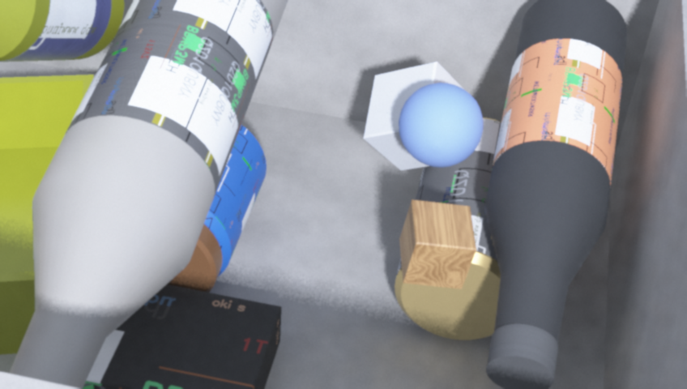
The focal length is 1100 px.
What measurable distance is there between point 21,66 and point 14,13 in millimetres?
300

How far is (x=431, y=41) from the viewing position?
68.7 cm

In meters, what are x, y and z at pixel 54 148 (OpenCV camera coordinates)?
(-0.181, -0.029, 0.690)

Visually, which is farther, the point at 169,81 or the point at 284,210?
the point at 284,210

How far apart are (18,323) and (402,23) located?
29.3 cm

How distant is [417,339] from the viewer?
1.941ft

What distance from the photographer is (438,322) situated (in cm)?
58.2

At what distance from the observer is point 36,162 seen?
0.68 metres

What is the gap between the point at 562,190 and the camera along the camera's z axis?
52.0cm

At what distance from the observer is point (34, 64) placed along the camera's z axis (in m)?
0.76

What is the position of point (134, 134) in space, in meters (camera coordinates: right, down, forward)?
(-0.093, -0.026, 0.490)

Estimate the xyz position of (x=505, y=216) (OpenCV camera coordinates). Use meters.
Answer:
(0.078, 0.011, 0.526)

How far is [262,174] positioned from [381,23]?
0.13 m

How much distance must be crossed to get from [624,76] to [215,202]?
268mm

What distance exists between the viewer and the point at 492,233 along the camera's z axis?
538mm

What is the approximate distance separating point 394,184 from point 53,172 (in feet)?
0.85

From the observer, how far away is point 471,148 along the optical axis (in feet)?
1.80

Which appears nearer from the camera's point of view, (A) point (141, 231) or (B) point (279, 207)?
(A) point (141, 231)

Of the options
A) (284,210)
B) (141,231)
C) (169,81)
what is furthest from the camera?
(284,210)

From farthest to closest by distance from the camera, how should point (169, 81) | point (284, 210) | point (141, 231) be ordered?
point (284, 210)
point (169, 81)
point (141, 231)

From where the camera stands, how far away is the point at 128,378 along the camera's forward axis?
0.52 metres

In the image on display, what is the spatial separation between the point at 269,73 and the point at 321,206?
11.1cm

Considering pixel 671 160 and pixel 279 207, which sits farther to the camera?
pixel 279 207
